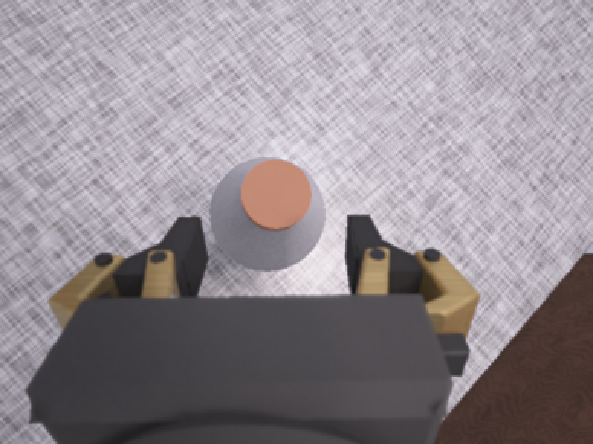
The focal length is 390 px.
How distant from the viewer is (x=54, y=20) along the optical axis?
1.171 feet

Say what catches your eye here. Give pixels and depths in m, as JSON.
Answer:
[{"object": "bottle", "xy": [271, 208], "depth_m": 0.164}]

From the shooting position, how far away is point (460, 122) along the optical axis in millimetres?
396

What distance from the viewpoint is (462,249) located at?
14.97 inches

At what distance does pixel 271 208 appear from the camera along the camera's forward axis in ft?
0.537

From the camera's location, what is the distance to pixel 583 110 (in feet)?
1.365

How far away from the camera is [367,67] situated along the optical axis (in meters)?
0.390

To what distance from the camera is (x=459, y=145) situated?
393mm

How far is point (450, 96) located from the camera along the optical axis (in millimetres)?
398
